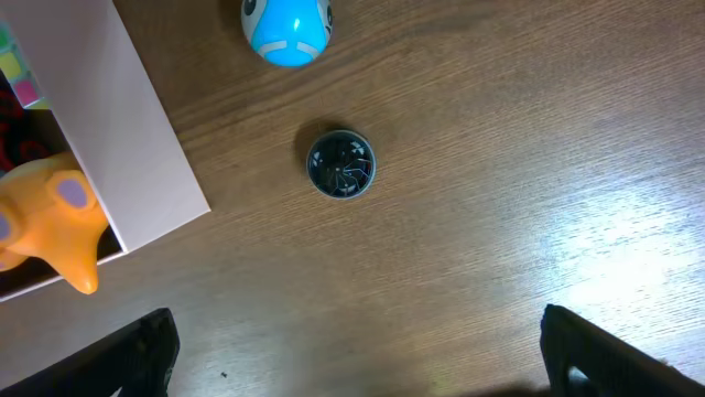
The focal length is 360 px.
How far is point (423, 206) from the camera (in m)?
0.29
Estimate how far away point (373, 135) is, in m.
0.28
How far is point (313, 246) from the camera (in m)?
0.31
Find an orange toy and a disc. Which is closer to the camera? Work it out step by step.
Orange toy: pixel (50, 215), depth ≈ 22.8 cm
Disc: pixel (340, 163), depth ≈ 26.7 cm
Compare the depths: 22.8 < 26.7
Closer to the camera: orange toy
